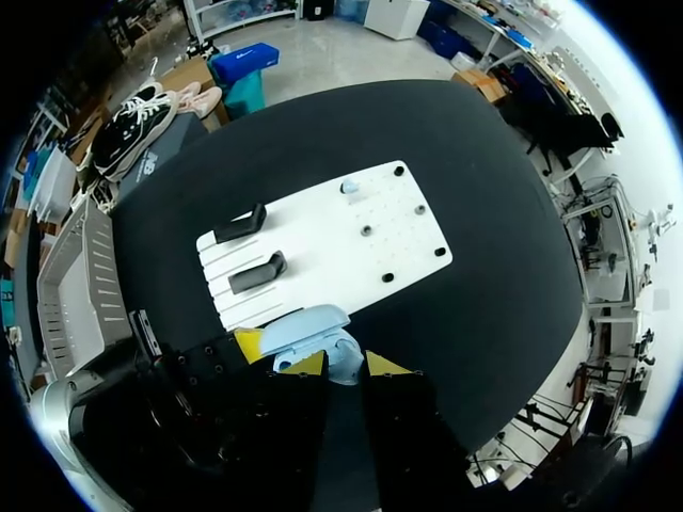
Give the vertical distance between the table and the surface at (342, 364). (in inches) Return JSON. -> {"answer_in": 6.1}
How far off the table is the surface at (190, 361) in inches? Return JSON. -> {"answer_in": 5.8}
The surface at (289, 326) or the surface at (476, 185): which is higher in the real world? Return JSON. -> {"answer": "surface at (289, 326)"}
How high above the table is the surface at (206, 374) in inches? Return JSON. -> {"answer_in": 5.7}
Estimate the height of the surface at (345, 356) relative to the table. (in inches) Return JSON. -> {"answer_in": 6.1}
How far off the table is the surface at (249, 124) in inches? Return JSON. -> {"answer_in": 0.0}
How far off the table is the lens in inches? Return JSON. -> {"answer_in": 10.4}
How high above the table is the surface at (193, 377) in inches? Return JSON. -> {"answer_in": 5.8}
